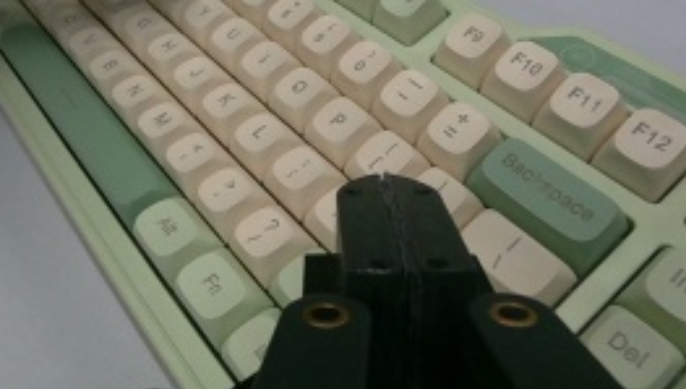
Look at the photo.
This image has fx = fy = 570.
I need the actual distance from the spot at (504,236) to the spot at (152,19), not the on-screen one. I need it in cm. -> Roughly 15 cm.
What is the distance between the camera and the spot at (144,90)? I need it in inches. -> Around 7 in.
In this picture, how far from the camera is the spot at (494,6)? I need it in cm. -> 23 cm, roughly.
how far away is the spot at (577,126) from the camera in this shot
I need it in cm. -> It's about 14 cm away.
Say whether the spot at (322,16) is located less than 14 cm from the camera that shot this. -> nope
